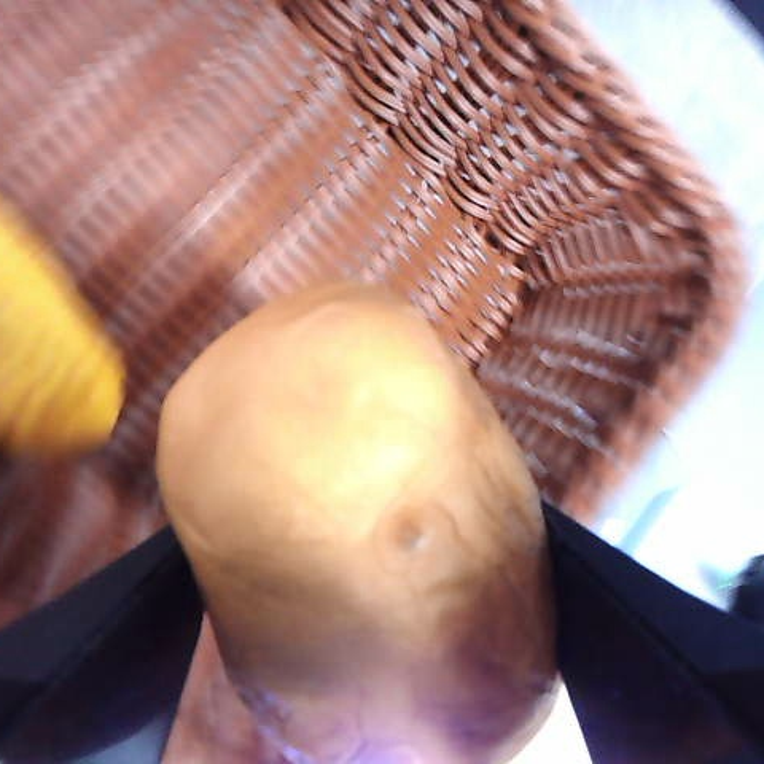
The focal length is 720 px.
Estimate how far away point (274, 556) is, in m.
0.10
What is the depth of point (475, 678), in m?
0.10
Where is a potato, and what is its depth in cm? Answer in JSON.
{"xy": [350, 494], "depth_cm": 9.4}
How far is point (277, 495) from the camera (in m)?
0.10
